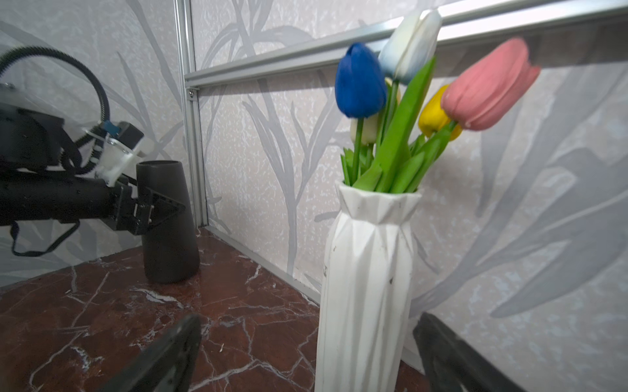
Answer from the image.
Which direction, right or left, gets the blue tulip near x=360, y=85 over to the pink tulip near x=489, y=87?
right

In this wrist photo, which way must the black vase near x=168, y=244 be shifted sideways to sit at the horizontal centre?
right

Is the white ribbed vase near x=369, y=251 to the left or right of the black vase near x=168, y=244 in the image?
right

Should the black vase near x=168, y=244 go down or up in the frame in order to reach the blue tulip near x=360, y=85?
up

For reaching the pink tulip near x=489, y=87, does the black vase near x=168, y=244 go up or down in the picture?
up

